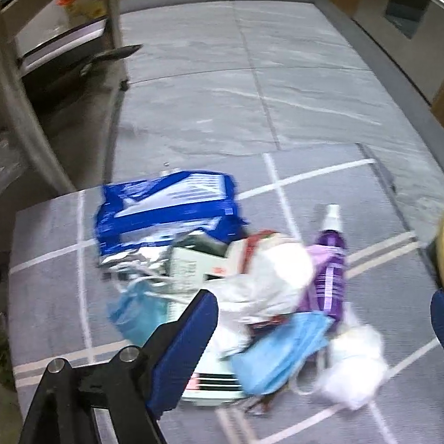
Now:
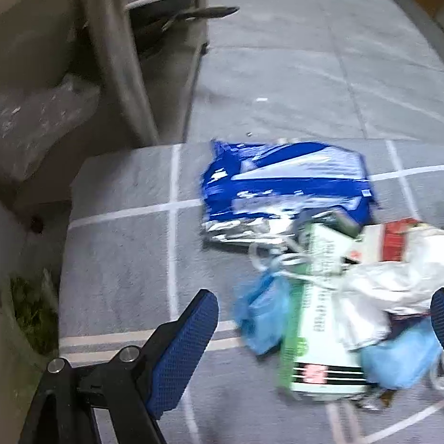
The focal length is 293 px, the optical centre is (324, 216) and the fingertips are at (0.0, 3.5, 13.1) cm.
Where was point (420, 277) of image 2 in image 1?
[257, 287]
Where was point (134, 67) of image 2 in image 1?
[36, 131]
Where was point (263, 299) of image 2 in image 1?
[124, 317]
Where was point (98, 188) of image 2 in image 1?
[27, 238]
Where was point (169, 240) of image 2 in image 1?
[79, 275]
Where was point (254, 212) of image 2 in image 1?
[138, 243]
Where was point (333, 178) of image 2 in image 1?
[197, 203]
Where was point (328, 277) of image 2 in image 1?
[189, 294]
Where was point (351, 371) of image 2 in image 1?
[223, 378]
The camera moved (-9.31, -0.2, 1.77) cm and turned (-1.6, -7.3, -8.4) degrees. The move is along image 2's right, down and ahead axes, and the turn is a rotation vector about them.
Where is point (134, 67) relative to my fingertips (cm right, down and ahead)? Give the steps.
Match in image 1: (36, 131)
Lens distortion: too large to triangulate
Depth ≈ 20.9 cm
Right of the camera ≈ -18.2 cm
Down from the camera ≈ -14.2 cm
Offset = (right, down, depth) − fingertips = (-18.2, -14.2, 20.9) − (0.0, 3.5, 13.1) = (-18.2, -17.7, 7.8) cm
Between the fingers? no
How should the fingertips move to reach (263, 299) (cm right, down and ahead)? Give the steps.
Match in image 1: (124, 317)
Lens distortion: too large to triangulate
Depth ≈ 16.7 cm
Right of the camera ≈ -3.6 cm
Down from the camera ≈ 4.9 cm
Offset = (right, down, depth) − fingertips = (-3.6, 4.9, 16.7) − (0.0, 3.5, 13.1) = (-3.6, 1.4, 3.6) cm
Between the fingers? no
